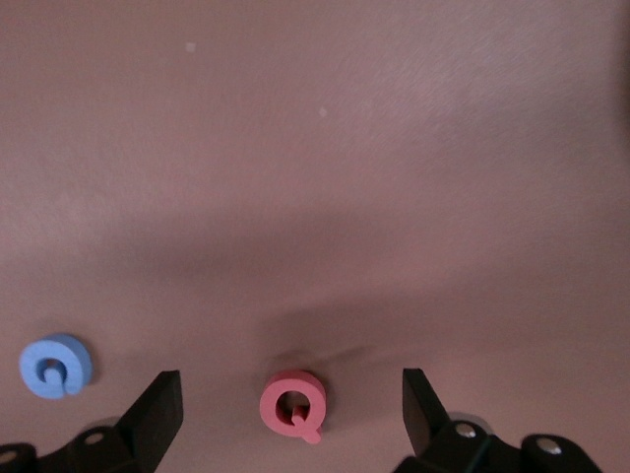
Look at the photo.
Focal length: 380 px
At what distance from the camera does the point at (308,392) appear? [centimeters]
The estimated depth of the point at (308,392) from the camera is 18.6 centimeters.

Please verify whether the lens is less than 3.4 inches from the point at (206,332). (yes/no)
No.

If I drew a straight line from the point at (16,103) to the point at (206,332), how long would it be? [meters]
In the real scene, the point at (16,103) and the point at (206,332) are separated by 0.138 meters, point to point.

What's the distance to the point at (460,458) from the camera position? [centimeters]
The point at (460,458) appears at a camera distance of 9.3 centimeters.

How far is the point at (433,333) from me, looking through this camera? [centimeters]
Along the camera's viewing axis, the point at (433,333) is 18.6 centimeters out.

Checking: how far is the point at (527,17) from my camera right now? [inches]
The camera sees the point at (527,17) at a depth of 6.3 inches.

